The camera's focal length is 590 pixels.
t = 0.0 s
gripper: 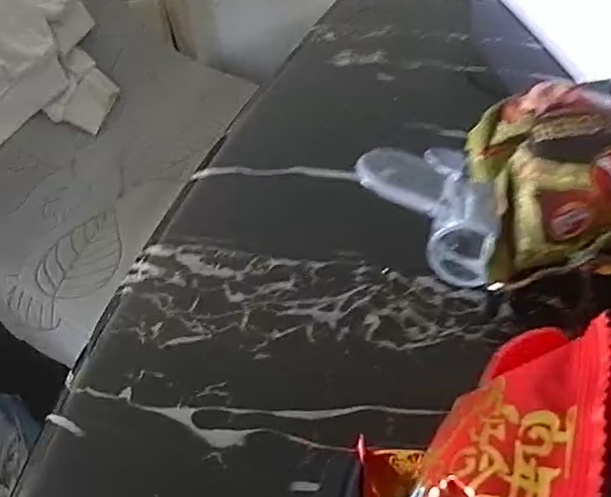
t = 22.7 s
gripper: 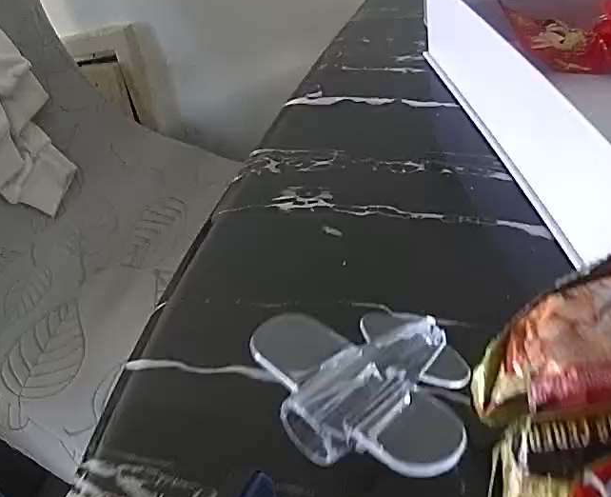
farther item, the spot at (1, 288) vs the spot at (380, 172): The spot at (1, 288)
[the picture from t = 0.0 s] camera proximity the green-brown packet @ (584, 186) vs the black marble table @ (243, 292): The green-brown packet
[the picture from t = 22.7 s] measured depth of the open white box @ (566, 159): 19 centimetres
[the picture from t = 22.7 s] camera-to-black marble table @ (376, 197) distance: 26 centimetres
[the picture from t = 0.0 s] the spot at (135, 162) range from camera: 74 centimetres
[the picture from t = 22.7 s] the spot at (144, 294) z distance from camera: 66 centimetres
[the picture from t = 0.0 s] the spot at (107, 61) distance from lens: 78 centimetres
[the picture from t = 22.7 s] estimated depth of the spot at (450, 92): 31 centimetres
